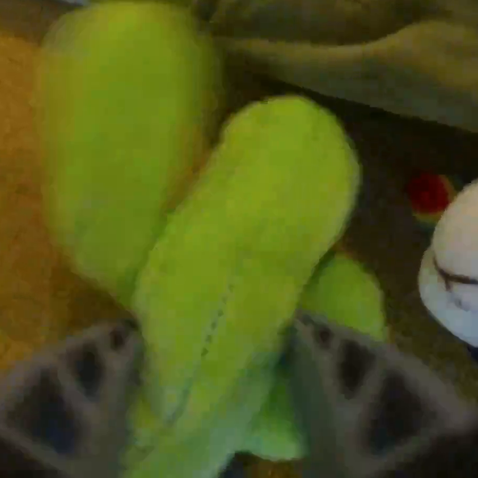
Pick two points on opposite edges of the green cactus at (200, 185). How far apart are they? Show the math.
Actual span: about 10.1 cm
Edges: (149, 1), (277, 458)
Apparent span = sqrt((277 - 149)^2 + (458 - 1)^2) = 475 px
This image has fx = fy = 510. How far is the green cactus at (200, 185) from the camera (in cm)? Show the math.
Depth = focal length * actual span / apparent span = 510 * 10.1 / 475 = 10.8 cm
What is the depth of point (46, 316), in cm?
12.8
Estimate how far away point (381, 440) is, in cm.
7.3
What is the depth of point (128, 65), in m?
0.107
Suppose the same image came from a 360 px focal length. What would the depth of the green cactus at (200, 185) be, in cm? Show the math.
Depth = focal length * actual span / apparent span = 360 * 10.1 / 475 = 7.7 cm
